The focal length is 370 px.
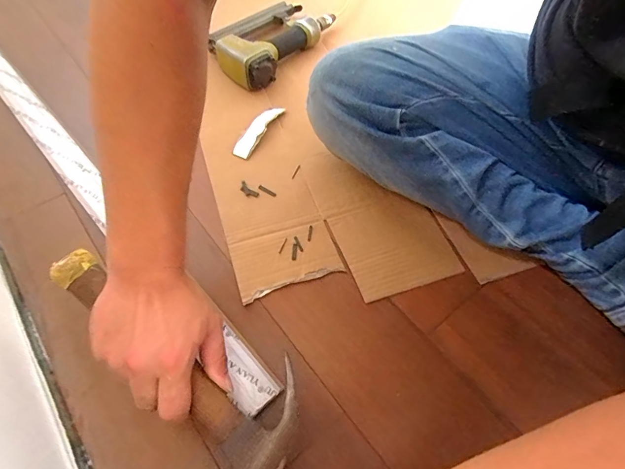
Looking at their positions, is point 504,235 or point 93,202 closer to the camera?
point 504,235

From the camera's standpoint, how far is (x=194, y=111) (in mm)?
301

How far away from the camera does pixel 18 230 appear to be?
1.568 feet

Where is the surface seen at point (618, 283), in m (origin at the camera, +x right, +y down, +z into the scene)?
(0.330, 0.052, 0.398)

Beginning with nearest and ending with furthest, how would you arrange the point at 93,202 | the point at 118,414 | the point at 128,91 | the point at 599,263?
the point at 128,91
the point at 118,414
the point at 599,263
the point at 93,202

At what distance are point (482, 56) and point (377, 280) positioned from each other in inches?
11.38

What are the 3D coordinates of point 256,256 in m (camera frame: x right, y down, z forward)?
(-0.071, 0.028, 0.466)

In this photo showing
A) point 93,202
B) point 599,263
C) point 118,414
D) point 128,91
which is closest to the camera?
point 128,91

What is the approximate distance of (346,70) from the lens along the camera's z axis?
0.436 meters

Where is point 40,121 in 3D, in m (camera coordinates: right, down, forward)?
(-0.432, -0.179, 0.586)

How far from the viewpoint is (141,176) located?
28.4 centimetres

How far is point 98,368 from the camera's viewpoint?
0.391 m

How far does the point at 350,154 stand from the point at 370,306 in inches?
7.69

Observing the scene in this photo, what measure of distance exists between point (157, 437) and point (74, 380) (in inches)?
4.14

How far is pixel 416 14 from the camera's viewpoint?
3.256 feet

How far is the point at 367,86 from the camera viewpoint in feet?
1.405

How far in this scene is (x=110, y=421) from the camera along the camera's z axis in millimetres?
363

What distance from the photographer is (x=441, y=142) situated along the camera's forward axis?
1.350 ft

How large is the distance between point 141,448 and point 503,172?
0.479 meters

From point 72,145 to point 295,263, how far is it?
389 millimetres

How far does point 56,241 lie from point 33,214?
0.188 ft

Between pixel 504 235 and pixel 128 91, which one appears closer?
pixel 128 91

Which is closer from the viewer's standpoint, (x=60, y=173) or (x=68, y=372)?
(x=68, y=372)
